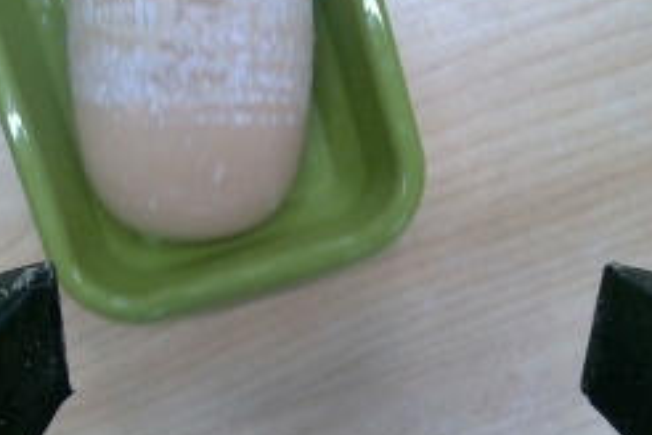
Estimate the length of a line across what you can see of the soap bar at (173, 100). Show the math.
True size: about 5.6 cm
Edge pixels: (72, 100), (308, 100)
Size in pixels = 308 - 72 = 236 px
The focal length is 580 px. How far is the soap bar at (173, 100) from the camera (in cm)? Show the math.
Distance = focal length * true size / size in pixels = 580 * 5.6 / 236 = 13.8 cm
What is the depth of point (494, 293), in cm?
17.7
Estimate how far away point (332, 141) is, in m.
0.17
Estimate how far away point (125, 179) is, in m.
0.14
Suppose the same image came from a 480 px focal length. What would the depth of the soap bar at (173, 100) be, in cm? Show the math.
Distance = focal length * true size / size in pixels = 480 * 5.6 / 236 = 11.4 cm
